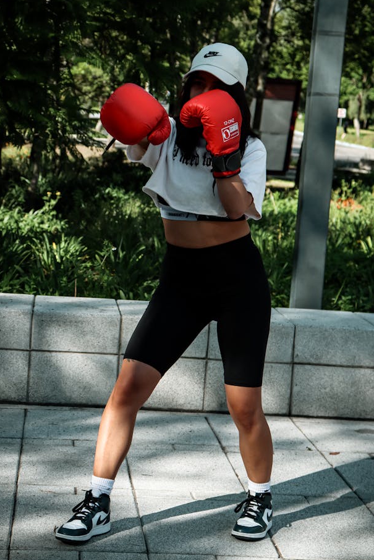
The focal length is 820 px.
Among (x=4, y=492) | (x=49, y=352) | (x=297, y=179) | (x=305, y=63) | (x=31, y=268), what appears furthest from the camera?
(x=305, y=63)

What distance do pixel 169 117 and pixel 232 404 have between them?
1094mm

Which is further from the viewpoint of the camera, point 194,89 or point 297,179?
point 297,179

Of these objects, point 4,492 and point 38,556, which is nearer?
point 38,556

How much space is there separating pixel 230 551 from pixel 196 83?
1703 millimetres

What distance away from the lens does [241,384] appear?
10.0ft

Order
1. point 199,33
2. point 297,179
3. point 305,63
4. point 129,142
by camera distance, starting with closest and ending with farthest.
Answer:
point 129,142
point 199,33
point 297,179
point 305,63

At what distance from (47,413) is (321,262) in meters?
2.03

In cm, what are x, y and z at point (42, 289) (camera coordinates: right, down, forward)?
(-99, 6, 566)

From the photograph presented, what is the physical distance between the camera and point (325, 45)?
5286 mm

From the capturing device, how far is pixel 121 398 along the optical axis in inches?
120

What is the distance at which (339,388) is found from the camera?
16.0ft

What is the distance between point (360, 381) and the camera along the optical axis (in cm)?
488

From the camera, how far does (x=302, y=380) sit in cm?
486

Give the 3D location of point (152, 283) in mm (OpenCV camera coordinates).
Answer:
(-245, 26, 5835)

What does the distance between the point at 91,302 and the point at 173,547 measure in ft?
7.16

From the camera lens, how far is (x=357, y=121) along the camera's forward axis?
71.3m

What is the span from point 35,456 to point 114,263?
2.46 metres

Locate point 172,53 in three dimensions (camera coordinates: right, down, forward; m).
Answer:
(-0.16, -2.50, 9.06)

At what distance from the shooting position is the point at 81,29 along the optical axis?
745cm

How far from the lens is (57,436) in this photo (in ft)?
13.8

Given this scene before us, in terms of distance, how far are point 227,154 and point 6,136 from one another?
5387 mm

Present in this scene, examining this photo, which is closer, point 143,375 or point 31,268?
point 143,375
